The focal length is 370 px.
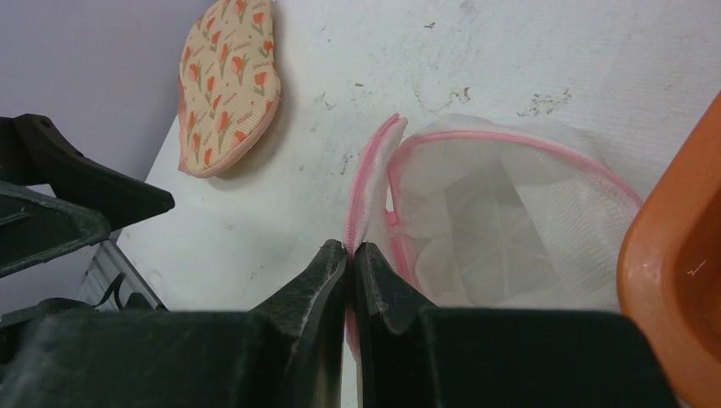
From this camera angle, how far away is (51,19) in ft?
1.714

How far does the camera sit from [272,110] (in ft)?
1.409

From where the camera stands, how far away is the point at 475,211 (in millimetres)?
245

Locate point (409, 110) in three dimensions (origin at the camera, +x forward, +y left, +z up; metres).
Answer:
(0.349, -0.049, 0.088)

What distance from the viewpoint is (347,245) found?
0.443 feet

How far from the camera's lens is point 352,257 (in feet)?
0.434

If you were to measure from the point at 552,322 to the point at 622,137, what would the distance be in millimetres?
265

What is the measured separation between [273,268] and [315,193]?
0.091 meters

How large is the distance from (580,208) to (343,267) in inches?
6.35

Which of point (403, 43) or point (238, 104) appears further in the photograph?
point (238, 104)

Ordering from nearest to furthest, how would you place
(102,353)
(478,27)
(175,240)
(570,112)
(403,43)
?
(102,353)
(570,112)
(478,27)
(403,43)
(175,240)

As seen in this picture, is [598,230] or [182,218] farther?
[182,218]

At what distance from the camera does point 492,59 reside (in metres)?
0.313

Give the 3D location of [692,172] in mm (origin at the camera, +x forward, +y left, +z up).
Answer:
(133, -122, 11)

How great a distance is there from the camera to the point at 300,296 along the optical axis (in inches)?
3.44

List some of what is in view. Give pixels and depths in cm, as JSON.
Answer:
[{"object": "bag", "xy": [502, 229], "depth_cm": 23.3}]

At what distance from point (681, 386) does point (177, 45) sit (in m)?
0.757

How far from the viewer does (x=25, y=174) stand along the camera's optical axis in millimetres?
252
